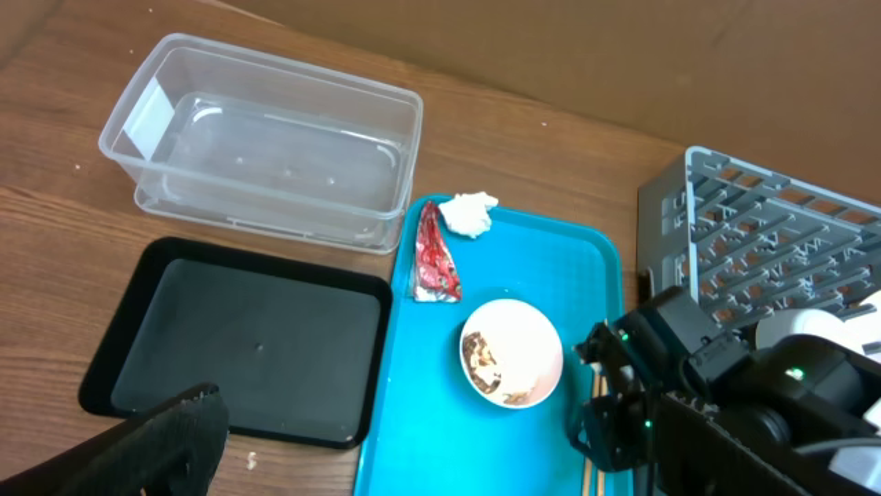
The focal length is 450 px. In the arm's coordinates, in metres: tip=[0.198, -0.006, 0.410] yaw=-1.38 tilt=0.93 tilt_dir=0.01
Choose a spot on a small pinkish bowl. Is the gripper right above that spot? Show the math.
Small pinkish bowl: pixel (510, 318)
Spot straight below the gripper: (348, 453)
Offset right in the image ≈ 0.174 m
Offset up in the image ≈ 0.148 m
Image right, in the arm's axes = (cos(yaw), sin(yaw)) = (cos(-1.38), sin(-1.38)) = (0.190, -0.982)
Image up, in the arm's axes = (-sin(yaw), cos(yaw)) = (0.982, 0.190)
Move = offset right * image right + offset up * image up = 0.174 * (0.190, -0.982) + 0.148 * (0.982, 0.190) = (0.178, -0.143) m
New position = tip + move = (0.198, -0.006) + (0.178, -0.143) = (0.376, -0.149) m
Distance to move = sqrt(0.178^2 + (-0.143)^2) = 0.228 m
Lined up (within 0.02 m)? 0.228 >= 0.02, so no
